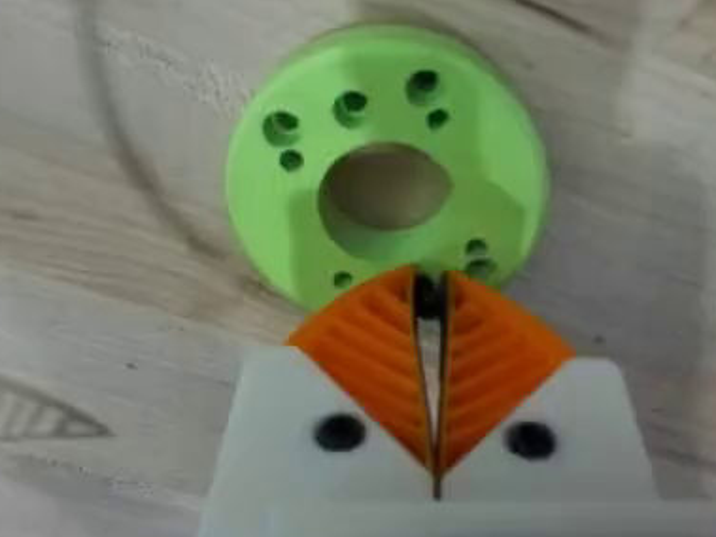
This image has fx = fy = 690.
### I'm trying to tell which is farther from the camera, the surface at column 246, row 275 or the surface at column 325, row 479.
The surface at column 246, row 275

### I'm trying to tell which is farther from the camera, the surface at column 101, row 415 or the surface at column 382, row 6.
The surface at column 101, row 415

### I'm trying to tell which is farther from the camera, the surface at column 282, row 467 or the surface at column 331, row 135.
The surface at column 331, row 135

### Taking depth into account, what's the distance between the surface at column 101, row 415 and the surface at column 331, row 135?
15.8 cm

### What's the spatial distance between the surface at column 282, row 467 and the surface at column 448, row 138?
9.0 cm

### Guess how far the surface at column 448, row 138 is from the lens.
17.6 cm

